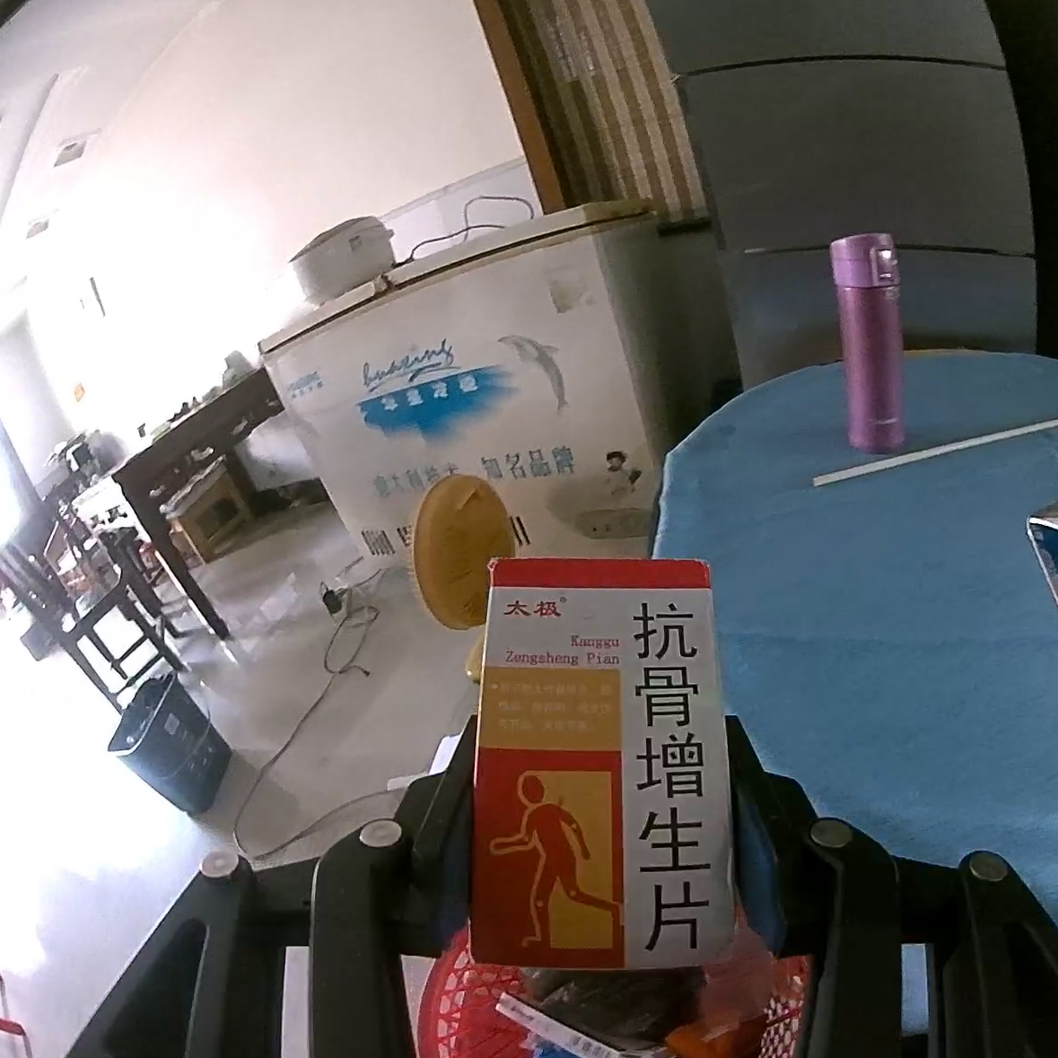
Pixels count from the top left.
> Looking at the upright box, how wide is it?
about 4.6 cm
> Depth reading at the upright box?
about 9.5 cm
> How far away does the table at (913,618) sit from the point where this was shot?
about 33.8 cm
